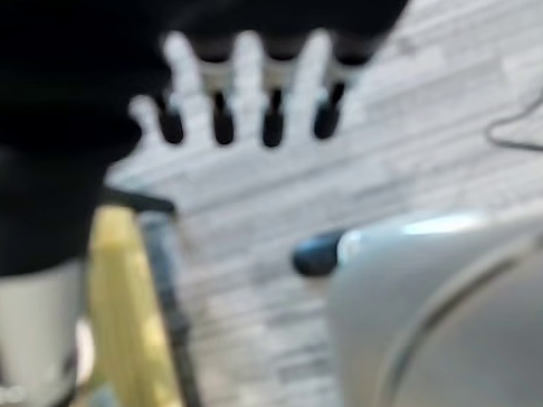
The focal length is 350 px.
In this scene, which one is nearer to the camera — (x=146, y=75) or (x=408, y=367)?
(x=146, y=75)

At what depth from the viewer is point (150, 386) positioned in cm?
50.7

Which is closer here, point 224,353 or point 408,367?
point 408,367

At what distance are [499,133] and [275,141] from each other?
521mm

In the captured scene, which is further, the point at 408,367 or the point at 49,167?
the point at 408,367

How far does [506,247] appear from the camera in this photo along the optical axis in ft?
0.399

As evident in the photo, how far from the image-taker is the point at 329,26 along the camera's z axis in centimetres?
9.3

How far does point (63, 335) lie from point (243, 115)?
0.569m

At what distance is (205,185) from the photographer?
630 mm

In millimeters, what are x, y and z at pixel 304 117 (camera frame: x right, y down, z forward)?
(56, -147, 605)

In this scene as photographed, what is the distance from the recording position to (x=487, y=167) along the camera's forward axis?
1.807 feet

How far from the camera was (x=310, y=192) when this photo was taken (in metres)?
0.596

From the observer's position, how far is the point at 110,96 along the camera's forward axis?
0.199 feet

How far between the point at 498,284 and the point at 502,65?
571 mm

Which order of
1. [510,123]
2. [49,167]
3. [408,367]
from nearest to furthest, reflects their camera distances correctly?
1. [49,167]
2. [408,367]
3. [510,123]

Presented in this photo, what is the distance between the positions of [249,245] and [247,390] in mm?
242

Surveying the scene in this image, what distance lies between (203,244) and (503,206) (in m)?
0.478

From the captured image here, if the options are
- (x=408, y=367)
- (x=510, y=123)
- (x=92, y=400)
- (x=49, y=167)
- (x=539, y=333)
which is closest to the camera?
(x=49, y=167)

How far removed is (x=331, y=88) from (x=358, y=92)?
0.496 metres

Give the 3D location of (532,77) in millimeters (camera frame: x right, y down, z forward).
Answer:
(391, -189, 547)

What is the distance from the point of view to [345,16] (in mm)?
89

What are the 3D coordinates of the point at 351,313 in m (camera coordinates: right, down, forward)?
(0.044, 0.060, 0.196)

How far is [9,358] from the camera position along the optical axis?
0.085 meters
